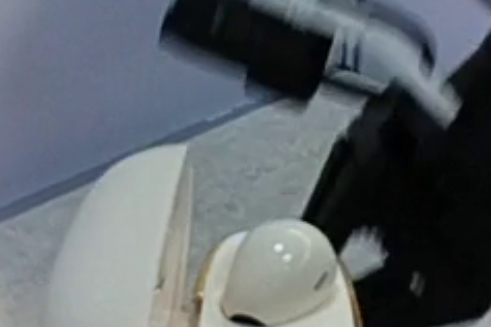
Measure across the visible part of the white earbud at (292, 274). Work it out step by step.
Physical span: about 1.3 cm
Edges: (233, 262), (334, 284)
Span in the image = sqrt((334 - 233)^2 + (284 - 262)^2) = 103 px
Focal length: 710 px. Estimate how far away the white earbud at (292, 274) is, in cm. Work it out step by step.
Depth = focal length * physical span / span in the image = 710 * 1.3 / 103 = 9.0 cm
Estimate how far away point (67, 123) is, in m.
0.763
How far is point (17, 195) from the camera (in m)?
0.741
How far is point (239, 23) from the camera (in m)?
0.219
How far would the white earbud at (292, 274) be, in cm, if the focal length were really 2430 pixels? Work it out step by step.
Depth = focal length * physical span / span in the image = 2430 * 1.3 / 103 = 30.7 cm
